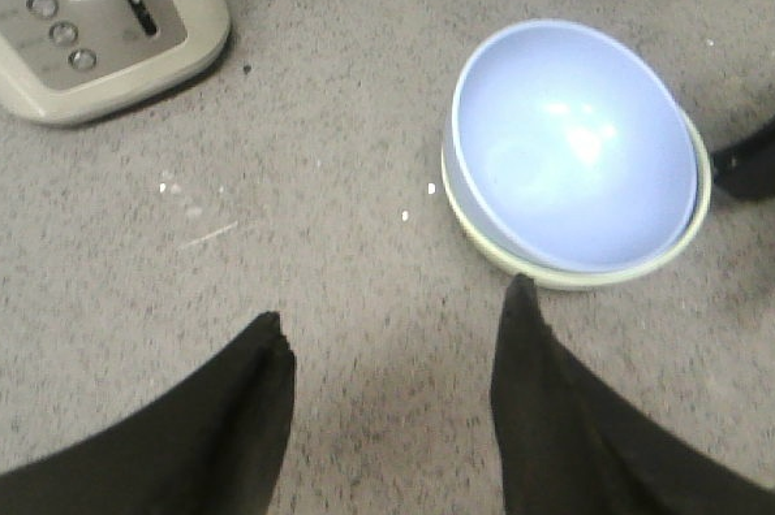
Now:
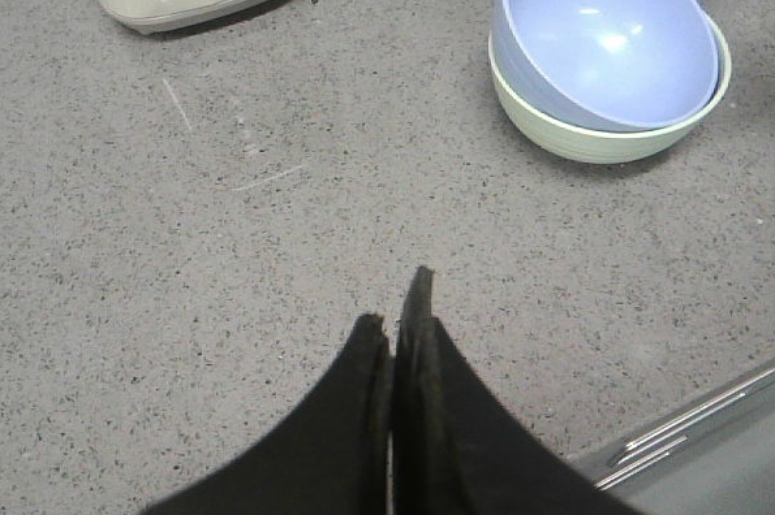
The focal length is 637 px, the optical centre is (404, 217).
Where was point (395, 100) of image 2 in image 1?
[342, 198]
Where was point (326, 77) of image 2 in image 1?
[263, 171]
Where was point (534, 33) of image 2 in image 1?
[491, 131]
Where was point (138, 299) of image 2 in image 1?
hidden
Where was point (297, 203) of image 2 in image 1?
hidden
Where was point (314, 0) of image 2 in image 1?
[246, 69]
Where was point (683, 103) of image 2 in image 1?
[656, 219]
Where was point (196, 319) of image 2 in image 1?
hidden
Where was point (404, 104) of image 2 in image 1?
[352, 203]
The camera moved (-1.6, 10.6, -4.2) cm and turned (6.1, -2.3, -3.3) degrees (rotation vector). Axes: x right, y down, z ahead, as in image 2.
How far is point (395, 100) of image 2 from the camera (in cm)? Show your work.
Same point in image 1: (342, 198)
Lens distortion: small
Without the rotation = (342, 198) rotated by (-6.1, 2.3, 3.3) degrees = (367, 263)
Parallax in y = 263 − 100 = 163 px
Pixels from centre = 263 − 217 = 46 px
Depth = (focal length × move down − pixels from centre × move ahead) / parallax = (637 × 10.6 − 46 × (-4.2)) / 163 = (6752.2 − (-193.2)) / 163 = 6945.4 / 163 = 42.6 cm
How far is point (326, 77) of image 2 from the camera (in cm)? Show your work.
Same point in image 1: (263, 171)
Lens distortion: small
Without the rotation = (263, 171) rotated by (-6.1, 2.3, 3.3) degrees = (291, 232)
Parallax in y = 232 − 77 = 155 px
Pixels from centre = 232 − 217 = 15 px
Depth = (focal length × move down − pixels from centre × move ahead) / parallax = (637 × 10.6 − 15 × (-4.2)) / 155 = (6752.2 − (-63)) / 155 = 6815.2 / 155 = 44.0 cm
